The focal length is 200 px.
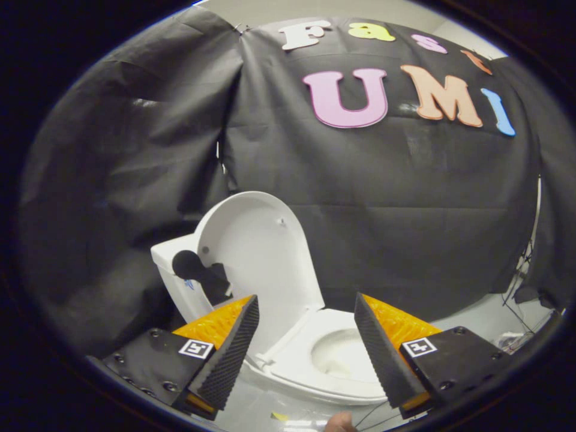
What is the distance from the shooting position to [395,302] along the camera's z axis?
0.55 m

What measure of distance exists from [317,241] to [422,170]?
1.397 feet

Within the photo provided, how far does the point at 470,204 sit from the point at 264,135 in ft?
2.49

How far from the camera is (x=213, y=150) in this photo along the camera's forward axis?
610 millimetres

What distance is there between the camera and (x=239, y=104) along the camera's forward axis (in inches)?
24.91

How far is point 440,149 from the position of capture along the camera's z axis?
457 millimetres

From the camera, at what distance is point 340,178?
1.887 feet

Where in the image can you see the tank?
(180,292)

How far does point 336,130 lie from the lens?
569 mm

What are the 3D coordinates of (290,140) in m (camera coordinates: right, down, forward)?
(0.001, -0.291, 0.619)

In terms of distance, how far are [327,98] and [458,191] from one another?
0.56m

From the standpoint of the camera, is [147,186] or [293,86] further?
[293,86]

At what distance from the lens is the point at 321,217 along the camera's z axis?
60.0cm

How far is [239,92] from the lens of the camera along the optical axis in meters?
0.62

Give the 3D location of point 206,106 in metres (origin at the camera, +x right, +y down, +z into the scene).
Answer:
(-0.288, -0.423, 0.525)

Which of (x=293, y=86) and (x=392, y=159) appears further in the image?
(x=293, y=86)

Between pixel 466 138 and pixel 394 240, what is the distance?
0.51m
